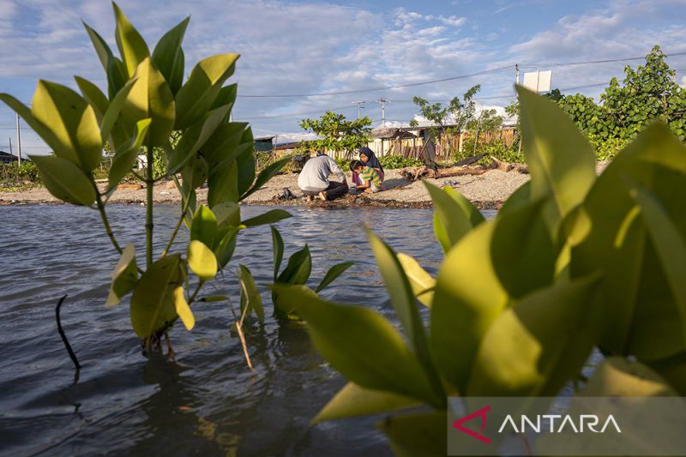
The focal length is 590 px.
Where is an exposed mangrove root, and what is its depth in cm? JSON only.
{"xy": [65, 337], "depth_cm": 93.4}
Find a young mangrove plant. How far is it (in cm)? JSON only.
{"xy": [297, 273], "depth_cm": 114.6}
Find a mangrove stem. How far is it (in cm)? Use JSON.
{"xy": [149, 207], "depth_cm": 93.0}
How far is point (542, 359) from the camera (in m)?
0.45
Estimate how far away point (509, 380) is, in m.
0.46
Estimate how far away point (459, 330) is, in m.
0.48
